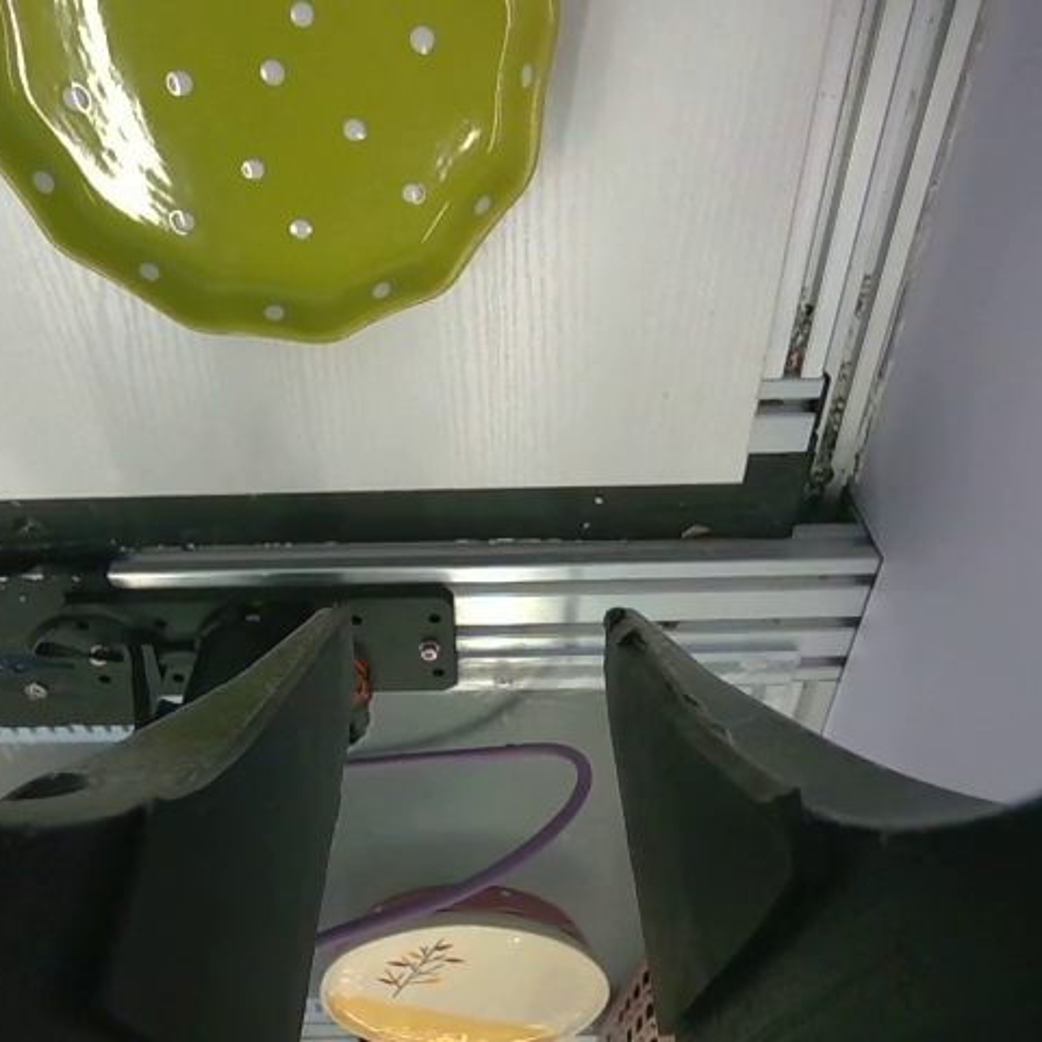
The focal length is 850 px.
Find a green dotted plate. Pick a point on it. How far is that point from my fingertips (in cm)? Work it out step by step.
Where the fingertips would meet: pixel (477, 619), depth ≈ 14.9 cm
Green dotted plate: pixel (278, 168), depth ≈ 29.8 cm
Forward = object depth − fingertip depth = 29.8 − 14.9 = 14.9 cm
Right of the fingertips ≈ -7.2 cm
Down from the fingertips ≈ -14.3 cm
Distance = √(forward² + right² + down²) = √(14.9² + (-7.2)² + (-14.3)²) = 21.9 cm
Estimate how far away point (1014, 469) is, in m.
0.319
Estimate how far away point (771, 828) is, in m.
0.063
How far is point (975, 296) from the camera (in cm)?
33.6
